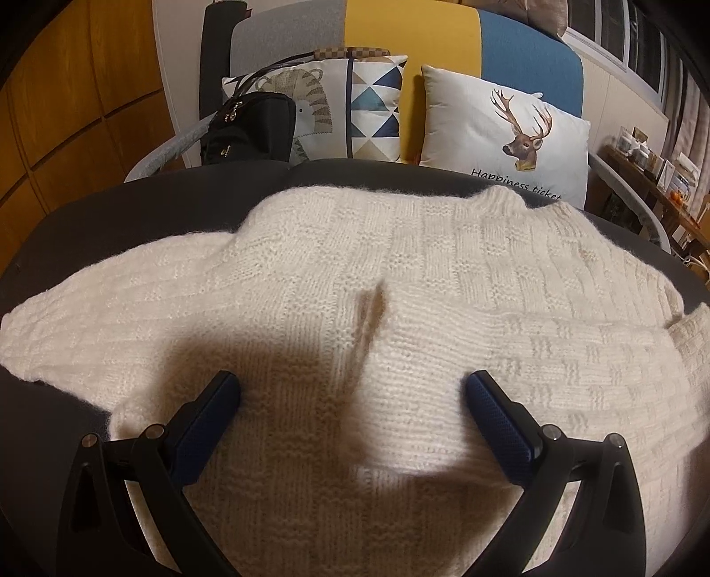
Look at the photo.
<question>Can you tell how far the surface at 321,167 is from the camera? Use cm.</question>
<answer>26.8 cm</answer>
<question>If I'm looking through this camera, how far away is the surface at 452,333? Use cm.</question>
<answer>11.3 cm</answer>
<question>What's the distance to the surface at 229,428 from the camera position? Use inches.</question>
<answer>3.9 in</answer>
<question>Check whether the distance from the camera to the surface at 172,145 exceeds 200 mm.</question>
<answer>yes</answer>
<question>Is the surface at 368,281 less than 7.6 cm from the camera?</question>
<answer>no</answer>
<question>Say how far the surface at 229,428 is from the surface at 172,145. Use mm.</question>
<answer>710 mm</answer>
